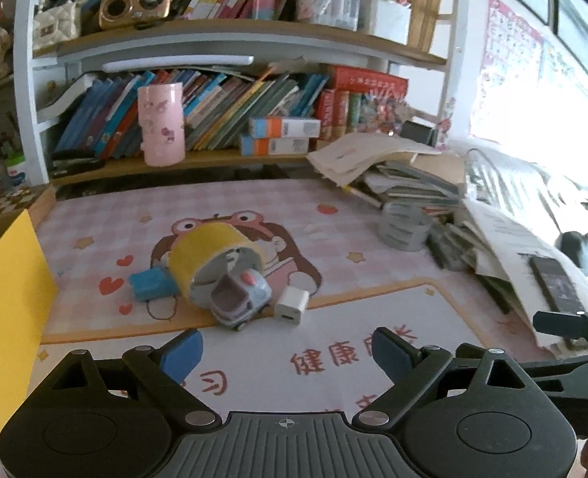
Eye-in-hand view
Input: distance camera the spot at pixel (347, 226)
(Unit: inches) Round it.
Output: 18 inches
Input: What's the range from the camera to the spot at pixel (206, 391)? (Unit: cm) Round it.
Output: 22 centimeters
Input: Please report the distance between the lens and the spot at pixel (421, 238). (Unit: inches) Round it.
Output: 16 inches
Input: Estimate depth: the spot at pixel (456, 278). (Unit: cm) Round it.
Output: 38 centimeters
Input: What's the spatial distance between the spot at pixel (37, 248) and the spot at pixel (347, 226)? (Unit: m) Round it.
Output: 0.44 meters
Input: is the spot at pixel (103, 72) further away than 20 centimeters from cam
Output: yes
